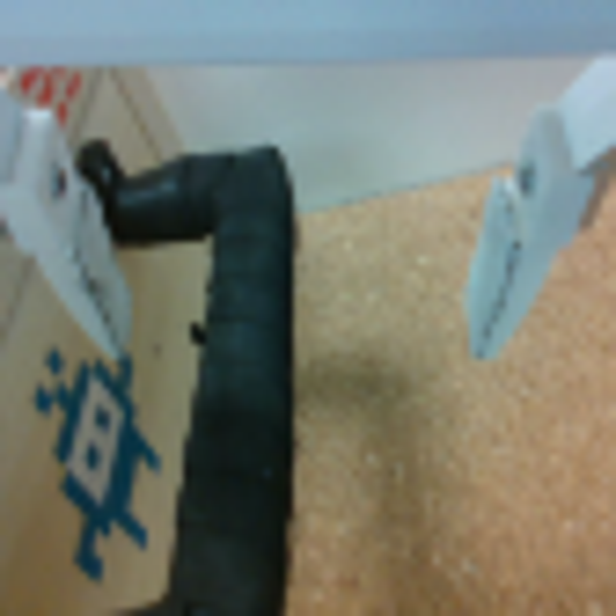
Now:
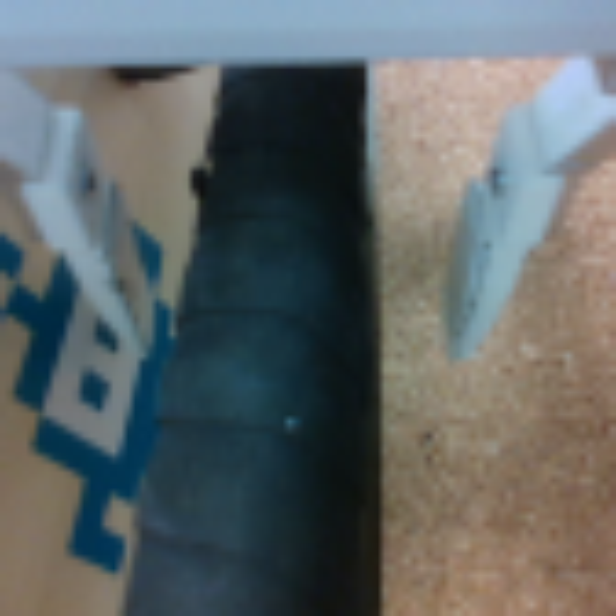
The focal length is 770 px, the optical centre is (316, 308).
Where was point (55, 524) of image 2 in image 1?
[68, 541]
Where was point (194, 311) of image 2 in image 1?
[207, 411]
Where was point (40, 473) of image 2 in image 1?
[63, 506]
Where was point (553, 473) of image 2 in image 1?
[384, 547]
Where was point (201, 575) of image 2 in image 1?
[218, 540]
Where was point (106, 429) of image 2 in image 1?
[97, 484]
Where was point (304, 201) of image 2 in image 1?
[267, 357]
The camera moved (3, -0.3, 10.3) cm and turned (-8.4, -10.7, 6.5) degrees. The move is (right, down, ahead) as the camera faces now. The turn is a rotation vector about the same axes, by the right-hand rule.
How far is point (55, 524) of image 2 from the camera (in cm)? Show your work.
In image 1: (68, 541)
Lens distortion: small
Corrected for the turn = (68, 541) rotated by (8.4, 10.7, -6.5) degrees = (244, 432)
Parallax in x = 244 - 55 = 189 px
Pixels from centre = 244 - 316 = -72 px
Depth = (focal length × move right - pixels from centre × move ahead) / parallax = (770 × 3 - (-72) × 10.3) / 189 = (2310 - (-741.6)) / 189 = 3051.6 / 189 = 16.1 cm
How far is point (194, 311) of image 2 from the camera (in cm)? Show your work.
In image 1: (207, 411)
Lens distortion: small
Corrected for the turn = (207, 411) rotated by (8.4, 10.7, -6.5) degrees = (358, 300)
Parallax in x = 358 - 194 = 164 px
Pixels from centre = 358 - 316 = 42 px
Depth = (focal length × move right - pixels from centre × move ahead) / parallax = (770 × 3 - 42 × 10.3) / 164 = (2310 - 432.6) / 164 = 1877.4 / 164 = 11.4 cm
